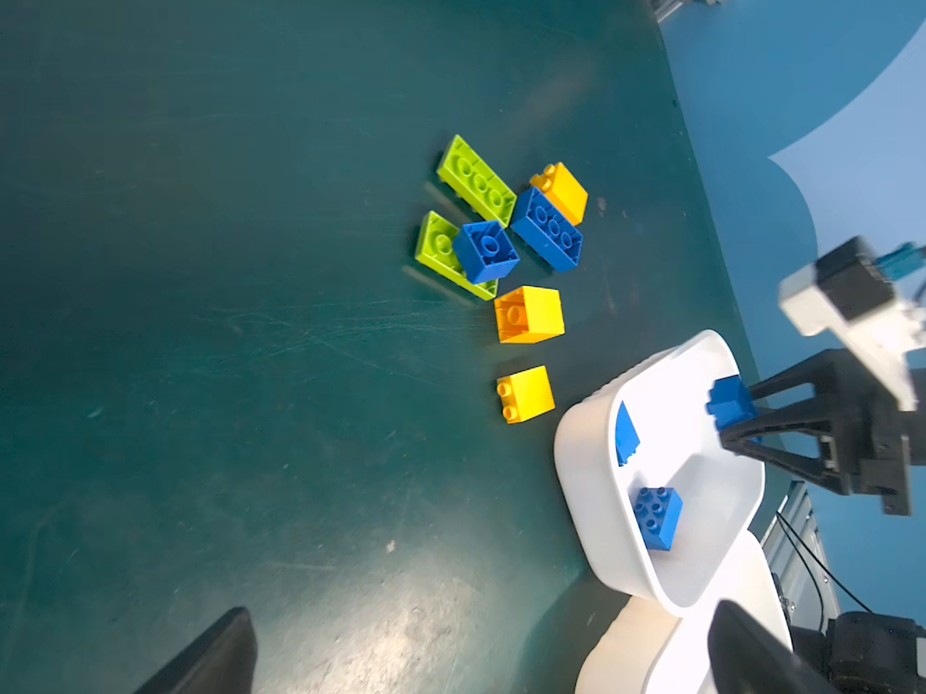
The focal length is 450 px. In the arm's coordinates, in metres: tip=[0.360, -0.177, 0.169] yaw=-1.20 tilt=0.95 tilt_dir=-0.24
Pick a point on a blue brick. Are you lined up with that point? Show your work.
Blue brick: pixel (541, 225)
Spot straight below the gripper: (264, 549)
Error right in the image ≈ 0.171 m
Error up in the image ≈ 0.211 m
Image right, in the arm's axes = (cos(yaw), sin(yaw)) = (cos(-1.20), sin(-1.20)) = (0.362, -0.932)
Image up, in the arm's axes = (-sin(yaw), cos(yaw)) = (0.932, 0.362)
Move = error right × image right + error up × image up = 0.171 × (0.362, -0.932) + 0.211 × (0.932, 0.362) = (0.259, -0.083) m
Goal = tip + move = (0.360, -0.177) + (0.259, -0.083) = (0.619, -0.260) m
Length of the move = √(0.259² + (-0.083)²) = 0.272 m
Lined up (within 0.02 m)? 0.272 ≥ 0.02, so no
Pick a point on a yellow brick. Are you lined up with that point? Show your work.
Yellow brick: pixel (527, 311)
Spot straight below the gripper: (264, 549)
Error right in the image ≈ 0.145 m
Error up in the image ≈ 0.135 m
Image right, in the arm's axes = (cos(yaw), sin(yaw)) = (cos(-1.20), sin(-1.20)) = (0.362, -0.932)
Image up, in the arm's axes = (-sin(yaw), cos(yaw)) = (0.932, 0.362)
Move = error right × image right + error up × image up = 0.145 × (0.362, -0.932) + 0.135 × (0.932, 0.362) = (0.178, -0.086) m
Goal = tip + move = (0.360, -0.177) + (0.178, -0.086) = (0.538, -0.263) m
Length of the move = √(0.178² + (-0.086)²) = 0.198 m
Lined up (within 0.02 m)? 0.198 ≥ 0.02, so no
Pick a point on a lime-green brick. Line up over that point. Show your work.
Lime-green brick: pixel (465, 171)
Spot straight below the gripper: (264, 549)
Error right in the image ≈ 0.103 m
Error up in the image ≈ 0.230 m
Image right, in the arm's axes = (cos(yaw), sin(yaw)) = (cos(-1.20), sin(-1.20)) = (0.362, -0.932)
Image up, in the arm's axes = (-sin(yaw), cos(yaw)) = (0.932, 0.362)
Move = error right × image right + error up × image up = 0.103 × (0.362, -0.932) + 0.230 × (0.932, 0.362) = (0.252, -0.013) m
Goal = tip + move = (0.360, -0.177) + (0.252, -0.013) = (0.612, -0.190) m
Length of the move = √(0.252² + (-0.013)²) = 0.252 m
Lined up before moving (within 0.02 m)? 0.252 ≥ 0.02, so no
